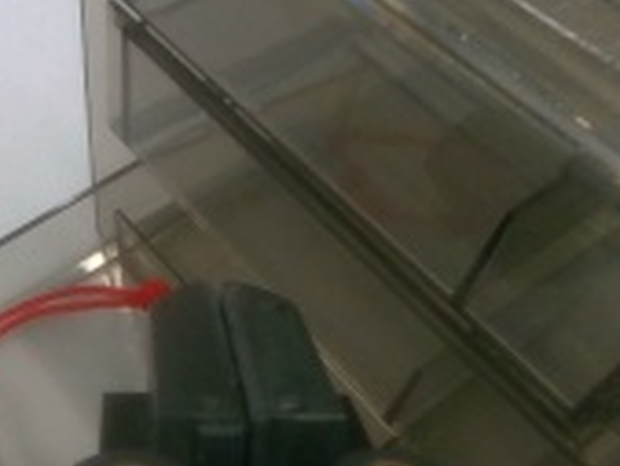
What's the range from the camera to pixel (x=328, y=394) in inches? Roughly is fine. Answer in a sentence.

Its depth is about 3 inches.

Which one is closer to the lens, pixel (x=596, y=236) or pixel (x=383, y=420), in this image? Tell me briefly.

Pixel (x=596, y=236), by the look of it.

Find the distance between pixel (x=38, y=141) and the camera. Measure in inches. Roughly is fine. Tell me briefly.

8 inches, roughly.

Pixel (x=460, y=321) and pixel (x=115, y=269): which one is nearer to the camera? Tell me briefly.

pixel (x=460, y=321)

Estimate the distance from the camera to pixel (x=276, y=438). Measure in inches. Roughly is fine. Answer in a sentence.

Pixel (x=276, y=438) sits about 3 inches away.

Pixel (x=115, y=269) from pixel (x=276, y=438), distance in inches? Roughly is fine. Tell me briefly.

4 inches or so.

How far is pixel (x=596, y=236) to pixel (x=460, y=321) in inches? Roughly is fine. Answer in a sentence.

I get 1 inch.

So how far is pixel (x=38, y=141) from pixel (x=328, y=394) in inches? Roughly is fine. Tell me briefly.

Roughly 6 inches in a straight line.

